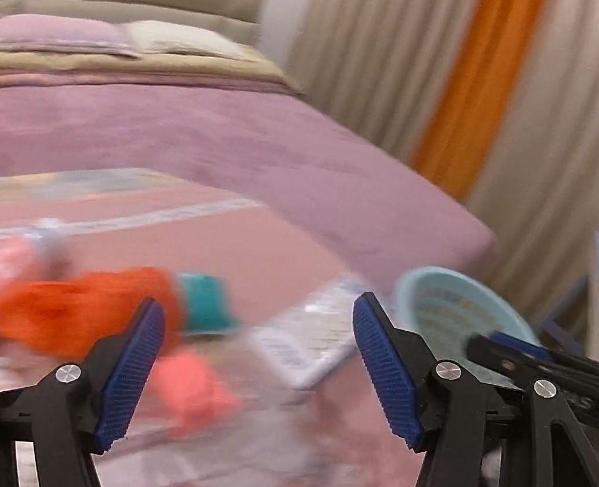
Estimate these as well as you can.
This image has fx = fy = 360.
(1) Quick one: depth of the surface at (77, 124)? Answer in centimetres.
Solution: I'd say 84.5 centimetres.
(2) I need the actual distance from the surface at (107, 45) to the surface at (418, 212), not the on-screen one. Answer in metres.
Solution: Close to 1.397 metres.
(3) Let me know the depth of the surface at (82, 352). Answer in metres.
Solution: 0.173 metres.
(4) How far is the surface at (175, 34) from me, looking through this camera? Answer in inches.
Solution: Close to 56.3 inches.
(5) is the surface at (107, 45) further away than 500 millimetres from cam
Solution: Yes.
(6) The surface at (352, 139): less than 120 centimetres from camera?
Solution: No.
